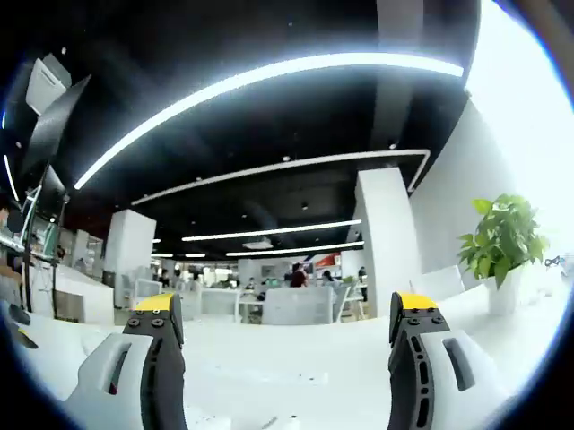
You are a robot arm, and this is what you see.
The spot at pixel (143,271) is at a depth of 10 feet.
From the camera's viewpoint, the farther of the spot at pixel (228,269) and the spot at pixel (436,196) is the spot at pixel (228,269).
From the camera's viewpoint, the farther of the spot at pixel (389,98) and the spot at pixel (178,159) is the spot at pixel (178,159).
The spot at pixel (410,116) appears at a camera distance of 6 feet.
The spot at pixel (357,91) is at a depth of 6 feet.
